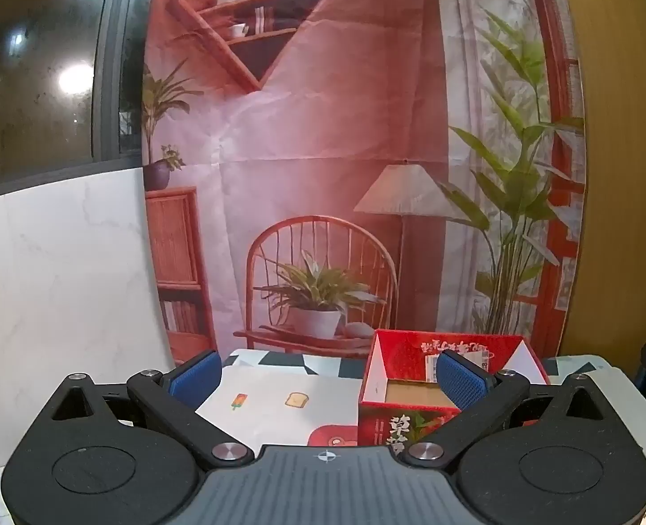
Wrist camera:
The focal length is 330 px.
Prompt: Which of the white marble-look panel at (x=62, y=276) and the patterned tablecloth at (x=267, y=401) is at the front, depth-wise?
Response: the patterned tablecloth

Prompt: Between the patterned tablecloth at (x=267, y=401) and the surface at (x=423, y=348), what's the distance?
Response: 317mm

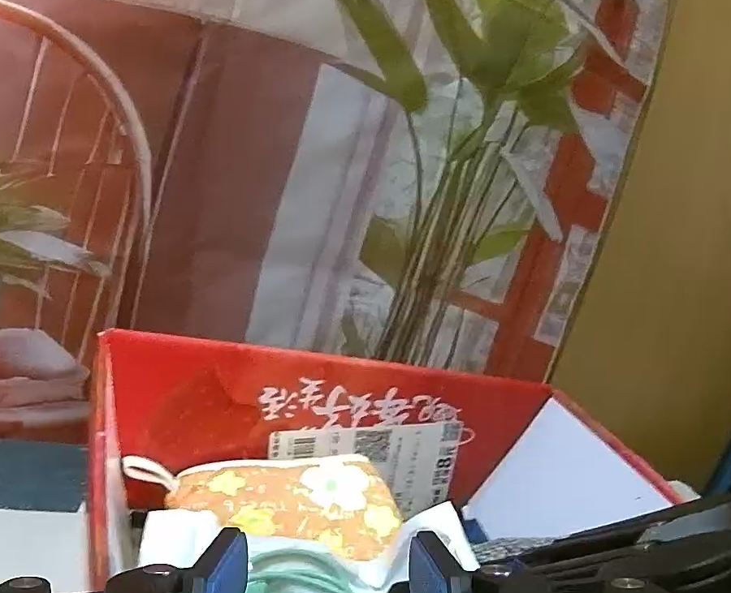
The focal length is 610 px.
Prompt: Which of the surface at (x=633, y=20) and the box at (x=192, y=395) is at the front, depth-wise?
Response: the box at (x=192, y=395)

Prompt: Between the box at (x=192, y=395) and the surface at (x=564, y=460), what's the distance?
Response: 241mm

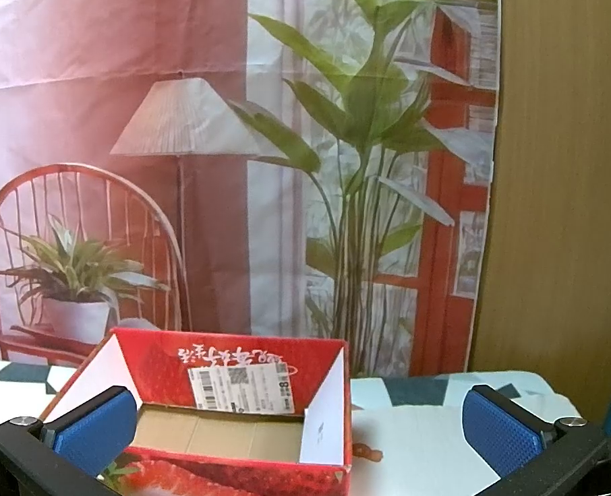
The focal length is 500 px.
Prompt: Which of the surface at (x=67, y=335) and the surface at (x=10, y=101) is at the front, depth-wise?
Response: the surface at (x=10, y=101)

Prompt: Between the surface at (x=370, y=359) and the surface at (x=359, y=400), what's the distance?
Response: 175mm

